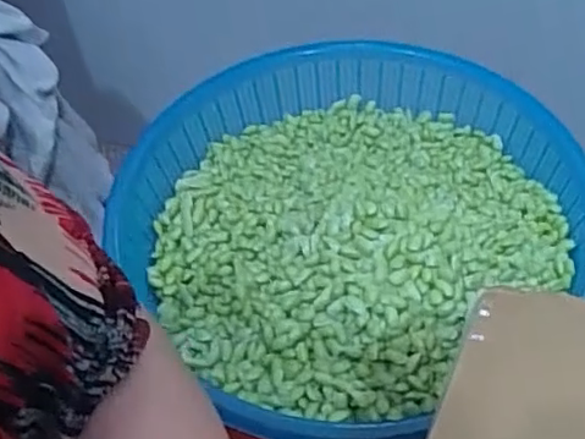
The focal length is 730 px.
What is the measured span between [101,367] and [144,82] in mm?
990

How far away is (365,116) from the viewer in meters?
0.74

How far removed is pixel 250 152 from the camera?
0.70 metres

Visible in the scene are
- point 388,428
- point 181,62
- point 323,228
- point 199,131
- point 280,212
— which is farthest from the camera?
point 181,62

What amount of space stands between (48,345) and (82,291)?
0.04 m

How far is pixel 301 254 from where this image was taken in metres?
0.56

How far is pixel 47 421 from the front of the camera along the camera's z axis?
32.2 centimetres

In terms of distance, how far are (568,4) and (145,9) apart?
0.63m

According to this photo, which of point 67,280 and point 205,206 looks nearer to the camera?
point 67,280

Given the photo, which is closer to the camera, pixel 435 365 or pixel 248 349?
pixel 435 365

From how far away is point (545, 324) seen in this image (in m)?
0.38

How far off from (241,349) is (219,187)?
0.541 ft

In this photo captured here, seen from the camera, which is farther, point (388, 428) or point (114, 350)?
point (388, 428)

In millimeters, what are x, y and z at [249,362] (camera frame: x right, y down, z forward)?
(-32, 108, 554)

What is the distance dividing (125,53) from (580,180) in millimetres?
822

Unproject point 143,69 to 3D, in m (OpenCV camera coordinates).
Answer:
(-0.245, -0.248, 1.240)

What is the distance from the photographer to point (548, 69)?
0.97m

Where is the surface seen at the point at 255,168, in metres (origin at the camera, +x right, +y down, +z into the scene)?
(-0.033, -0.047, 0.681)

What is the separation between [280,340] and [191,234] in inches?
5.73

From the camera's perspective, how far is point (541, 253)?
593 mm

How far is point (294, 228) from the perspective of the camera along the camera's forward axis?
0.58 meters

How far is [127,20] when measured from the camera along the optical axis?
1.17 meters

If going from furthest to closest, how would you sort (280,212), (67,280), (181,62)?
(181,62), (280,212), (67,280)
